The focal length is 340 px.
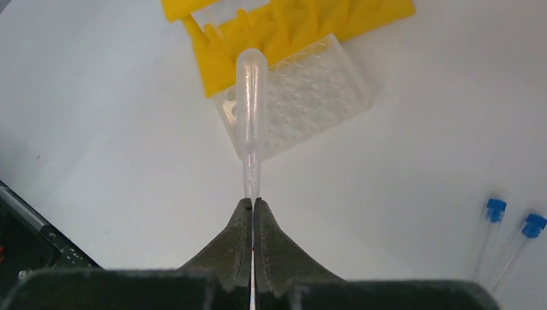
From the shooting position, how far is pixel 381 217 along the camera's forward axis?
303 mm

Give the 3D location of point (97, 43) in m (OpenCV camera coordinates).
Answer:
(-0.232, -0.146, 0.438)

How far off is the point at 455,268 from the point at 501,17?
24.4 centimetres

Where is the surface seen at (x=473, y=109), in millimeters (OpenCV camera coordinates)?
(182, -41, 318)

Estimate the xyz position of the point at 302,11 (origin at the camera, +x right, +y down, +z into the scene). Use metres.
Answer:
(0.031, -0.155, 0.373)

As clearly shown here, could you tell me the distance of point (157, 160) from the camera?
36.6 cm

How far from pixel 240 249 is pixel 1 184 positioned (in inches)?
17.78

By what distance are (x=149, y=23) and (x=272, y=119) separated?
0.220m

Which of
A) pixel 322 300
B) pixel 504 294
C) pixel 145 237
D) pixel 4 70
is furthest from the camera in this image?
pixel 4 70

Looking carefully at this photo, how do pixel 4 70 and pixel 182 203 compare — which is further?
pixel 4 70

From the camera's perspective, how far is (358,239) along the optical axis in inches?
11.83

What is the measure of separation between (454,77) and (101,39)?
41.8cm

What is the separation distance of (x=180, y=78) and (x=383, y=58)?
224mm

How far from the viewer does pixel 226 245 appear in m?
0.092

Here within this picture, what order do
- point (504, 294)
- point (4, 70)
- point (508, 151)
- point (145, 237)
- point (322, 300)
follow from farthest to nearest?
point (4, 70) > point (145, 237) > point (508, 151) > point (504, 294) > point (322, 300)

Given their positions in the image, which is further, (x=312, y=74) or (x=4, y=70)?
(x=4, y=70)

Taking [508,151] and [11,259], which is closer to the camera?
[508,151]

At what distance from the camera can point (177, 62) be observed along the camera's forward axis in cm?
40.2

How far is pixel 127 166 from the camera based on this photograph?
0.371 metres

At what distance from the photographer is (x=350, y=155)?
1.070 ft

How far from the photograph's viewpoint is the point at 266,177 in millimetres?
336

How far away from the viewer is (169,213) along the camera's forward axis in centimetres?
34.4

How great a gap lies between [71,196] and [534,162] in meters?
0.460
